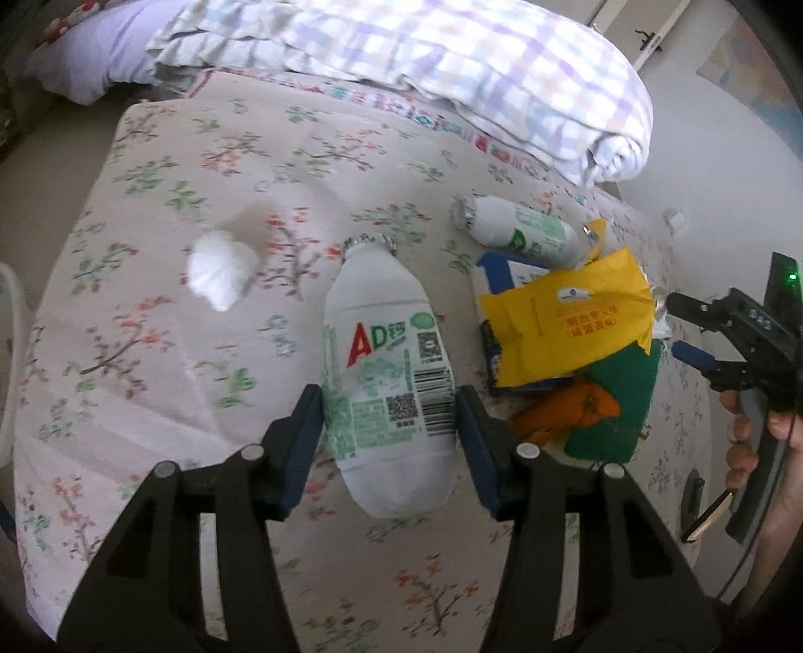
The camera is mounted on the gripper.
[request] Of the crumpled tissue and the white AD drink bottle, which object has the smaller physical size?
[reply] the crumpled tissue
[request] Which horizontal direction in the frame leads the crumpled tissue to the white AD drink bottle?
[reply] right
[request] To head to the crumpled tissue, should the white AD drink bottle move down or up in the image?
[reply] up
